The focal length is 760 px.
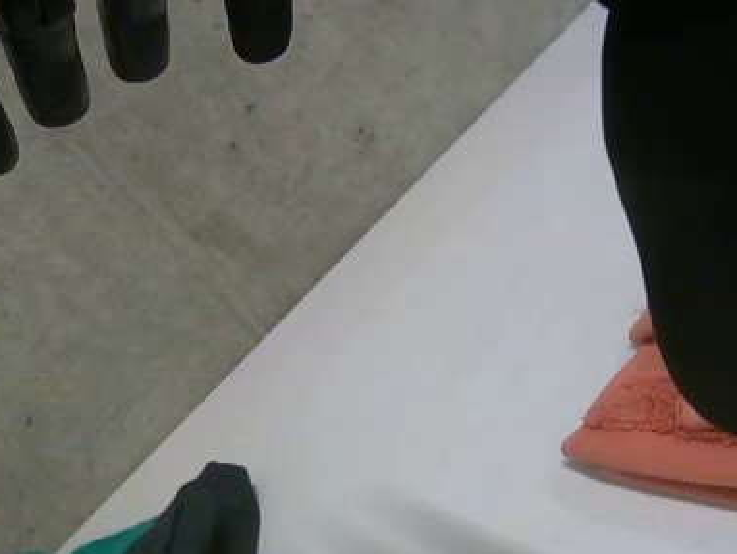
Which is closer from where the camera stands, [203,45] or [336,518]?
[336,518]

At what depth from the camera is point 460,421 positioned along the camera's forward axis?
1.232 feet

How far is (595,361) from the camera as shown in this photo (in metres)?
0.35

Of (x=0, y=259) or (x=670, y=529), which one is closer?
(x=670, y=529)

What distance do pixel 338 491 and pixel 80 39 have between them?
0.47m

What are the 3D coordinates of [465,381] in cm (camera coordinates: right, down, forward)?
(5.0, 5.5, 40.4)

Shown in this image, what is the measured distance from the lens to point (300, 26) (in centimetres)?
75.0

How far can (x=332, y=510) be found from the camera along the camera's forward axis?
383mm

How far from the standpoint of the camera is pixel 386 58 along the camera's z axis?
0.79 metres

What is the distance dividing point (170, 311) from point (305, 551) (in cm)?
36.4

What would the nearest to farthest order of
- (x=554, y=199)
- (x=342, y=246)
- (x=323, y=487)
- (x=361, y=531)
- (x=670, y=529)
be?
(x=670, y=529) < (x=361, y=531) < (x=323, y=487) < (x=554, y=199) < (x=342, y=246)

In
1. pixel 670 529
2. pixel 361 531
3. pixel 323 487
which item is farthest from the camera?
pixel 323 487

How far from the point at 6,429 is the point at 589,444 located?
515mm

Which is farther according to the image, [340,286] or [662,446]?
[340,286]

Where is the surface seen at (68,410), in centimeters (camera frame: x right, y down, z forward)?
(-26.5, 11.7, 63.8)

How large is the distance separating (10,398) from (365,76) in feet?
1.51

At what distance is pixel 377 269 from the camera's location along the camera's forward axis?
656 mm

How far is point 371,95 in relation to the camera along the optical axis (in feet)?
2.58

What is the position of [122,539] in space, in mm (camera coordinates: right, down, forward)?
(-169, 181, 493)

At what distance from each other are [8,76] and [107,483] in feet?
1.19

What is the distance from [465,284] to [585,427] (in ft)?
0.70

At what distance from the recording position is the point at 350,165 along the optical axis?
0.77 meters

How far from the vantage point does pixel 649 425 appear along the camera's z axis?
269 mm
